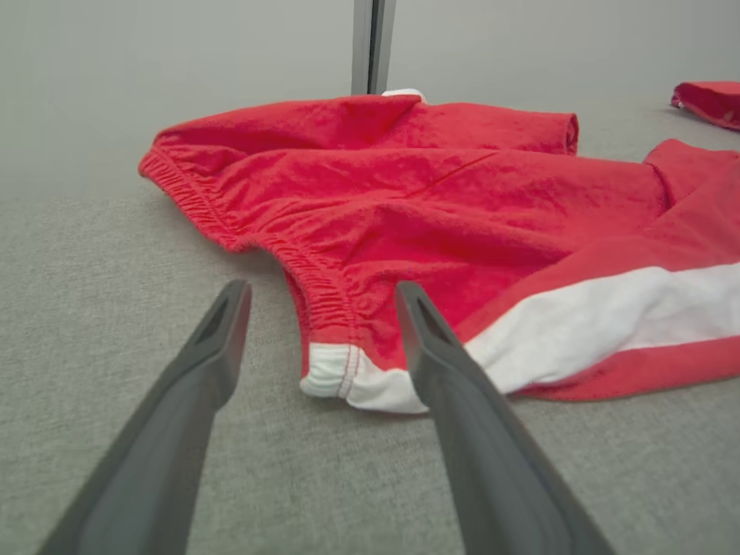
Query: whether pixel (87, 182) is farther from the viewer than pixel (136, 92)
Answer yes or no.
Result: No
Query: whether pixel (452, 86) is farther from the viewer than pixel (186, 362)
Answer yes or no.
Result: Yes
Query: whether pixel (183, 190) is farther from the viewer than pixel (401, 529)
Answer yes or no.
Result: Yes
